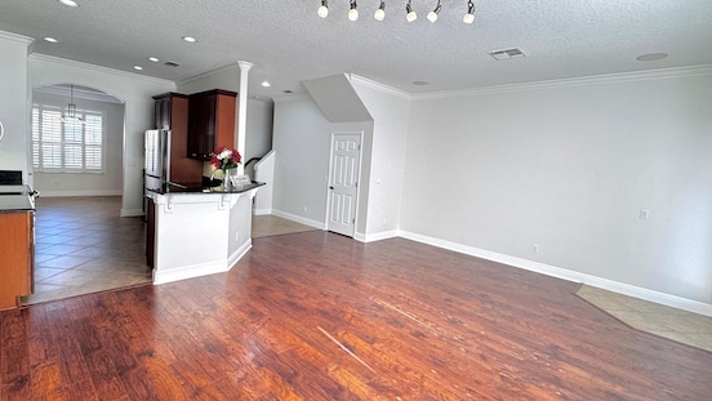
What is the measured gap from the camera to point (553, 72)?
4.47 m

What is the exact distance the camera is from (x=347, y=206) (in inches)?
260

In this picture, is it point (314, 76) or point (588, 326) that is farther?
point (314, 76)

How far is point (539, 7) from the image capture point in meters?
2.65

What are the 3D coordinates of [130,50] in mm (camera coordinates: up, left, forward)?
(2002, 3011, 4475)

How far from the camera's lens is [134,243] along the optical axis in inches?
199

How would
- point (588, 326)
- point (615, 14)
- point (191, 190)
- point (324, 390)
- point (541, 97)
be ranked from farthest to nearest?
point (541, 97) > point (191, 190) > point (588, 326) > point (615, 14) > point (324, 390)

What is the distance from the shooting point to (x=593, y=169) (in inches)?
184

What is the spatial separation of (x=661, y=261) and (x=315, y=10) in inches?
188

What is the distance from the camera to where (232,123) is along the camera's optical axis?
5.05m

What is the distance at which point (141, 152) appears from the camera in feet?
21.5

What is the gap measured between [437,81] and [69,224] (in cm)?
669

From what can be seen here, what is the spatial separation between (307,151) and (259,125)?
1963 mm

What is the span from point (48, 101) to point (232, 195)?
324 inches

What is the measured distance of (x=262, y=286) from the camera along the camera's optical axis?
3828 millimetres

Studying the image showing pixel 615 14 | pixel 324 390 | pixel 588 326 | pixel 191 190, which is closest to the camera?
pixel 324 390

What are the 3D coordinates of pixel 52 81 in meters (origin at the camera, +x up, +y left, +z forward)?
(1.90, 4.85, 5.32)

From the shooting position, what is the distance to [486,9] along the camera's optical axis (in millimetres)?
2749

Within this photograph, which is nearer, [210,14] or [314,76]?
[210,14]

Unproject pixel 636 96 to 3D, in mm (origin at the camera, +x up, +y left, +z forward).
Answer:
(1288, -3428, 4321)

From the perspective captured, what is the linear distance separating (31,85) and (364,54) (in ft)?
16.9

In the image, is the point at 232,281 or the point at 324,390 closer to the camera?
the point at 324,390

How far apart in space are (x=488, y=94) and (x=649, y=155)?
87.5 inches
